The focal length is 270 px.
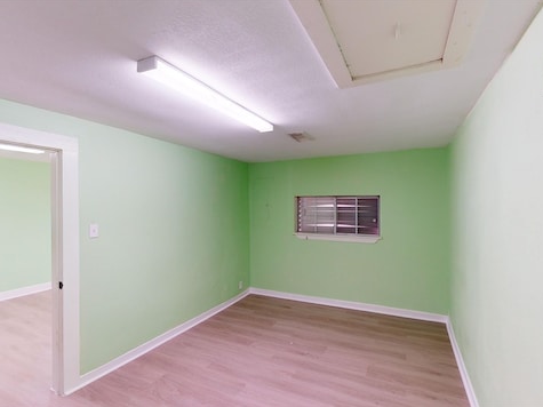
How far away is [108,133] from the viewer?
8.59 ft

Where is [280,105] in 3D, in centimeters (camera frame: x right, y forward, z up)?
(7, 207, 74)

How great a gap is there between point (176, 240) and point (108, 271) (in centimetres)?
89

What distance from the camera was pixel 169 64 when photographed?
1.45m

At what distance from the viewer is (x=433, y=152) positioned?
366cm

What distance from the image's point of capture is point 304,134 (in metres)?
2.90

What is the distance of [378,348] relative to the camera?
2972mm

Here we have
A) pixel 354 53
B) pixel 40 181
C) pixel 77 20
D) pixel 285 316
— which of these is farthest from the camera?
pixel 40 181

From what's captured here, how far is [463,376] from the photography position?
7.93 ft

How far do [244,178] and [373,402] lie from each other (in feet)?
11.6

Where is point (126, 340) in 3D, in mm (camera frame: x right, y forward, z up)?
(-1448, 2759, -1363)

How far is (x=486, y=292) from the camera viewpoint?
1.79m

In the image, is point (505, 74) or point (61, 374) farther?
point (61, 374)

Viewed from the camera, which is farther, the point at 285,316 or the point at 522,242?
the point at 285,316

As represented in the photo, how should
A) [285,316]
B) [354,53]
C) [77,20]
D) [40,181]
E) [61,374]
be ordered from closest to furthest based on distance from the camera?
[77,20] → [354,53] → [61,374] → [285,316] → [40,181]

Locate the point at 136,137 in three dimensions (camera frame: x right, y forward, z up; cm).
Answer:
(-141, 289, 69)

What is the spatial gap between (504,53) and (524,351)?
54.9 inches

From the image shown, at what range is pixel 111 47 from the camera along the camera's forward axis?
4.29ft

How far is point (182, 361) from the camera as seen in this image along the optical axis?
108 inches

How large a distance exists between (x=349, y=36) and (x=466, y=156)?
5.90 feet

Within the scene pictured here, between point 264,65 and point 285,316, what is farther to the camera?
point 285,316

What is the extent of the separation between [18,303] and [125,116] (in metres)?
4.14

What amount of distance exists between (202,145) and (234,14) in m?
2.50
